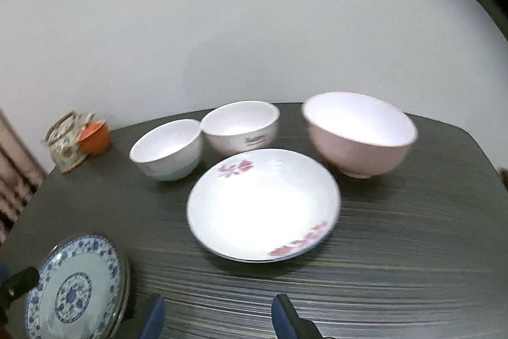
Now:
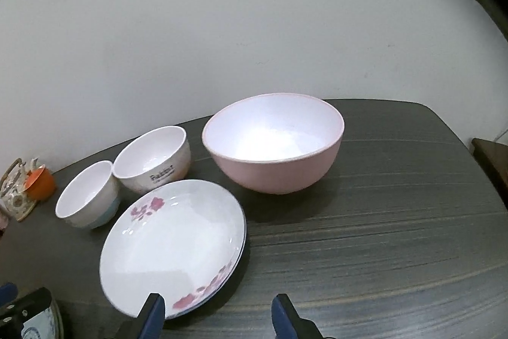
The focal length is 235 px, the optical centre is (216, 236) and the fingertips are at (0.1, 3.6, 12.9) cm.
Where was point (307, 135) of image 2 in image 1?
[387, 131]
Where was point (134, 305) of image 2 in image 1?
[229, 249]
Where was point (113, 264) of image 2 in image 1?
[201, 212]
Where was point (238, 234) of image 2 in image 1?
[330, 199]
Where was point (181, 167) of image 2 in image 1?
[270, 139]
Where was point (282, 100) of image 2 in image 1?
[365, 100]
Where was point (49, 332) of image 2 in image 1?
[106, 276]
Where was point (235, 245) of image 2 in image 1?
[327, 208]
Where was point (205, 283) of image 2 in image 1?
[299, 238]
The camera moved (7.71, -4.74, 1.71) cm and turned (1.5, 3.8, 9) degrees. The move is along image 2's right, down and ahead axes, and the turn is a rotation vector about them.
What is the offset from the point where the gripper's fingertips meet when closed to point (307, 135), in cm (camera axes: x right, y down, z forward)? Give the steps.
Match in image 1: (387, 131)
Lens distortion: too large to triangulate
Depth by eye: about 25.0 cm
Right of the camera: about 11.0 cm
Down from the camera: about -12.2 cm
From the fingertips = (right, down, depth) - fingertips = (11.0, -12.2, 25.0) - (0.1, 3.6, 12.9) = (10.9, -15.8, 12.1) cm
Between the fingers? no
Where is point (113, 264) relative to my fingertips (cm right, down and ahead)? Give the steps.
Match in image 1: (201, 212)
Lens distortion: too large to triangulate
Depth by eye: about 24.2 cm
Right of the camera: about -11.5 cm
Down from the camera: about 3.1 cm
From the fingertips = (right, down, depth) - fingertips = (-11.5, 3.1, 24.2) - (0.1, 3.6, 12.9) = (-11.6, -0.5, 11.3) cm
Between the fingers? no
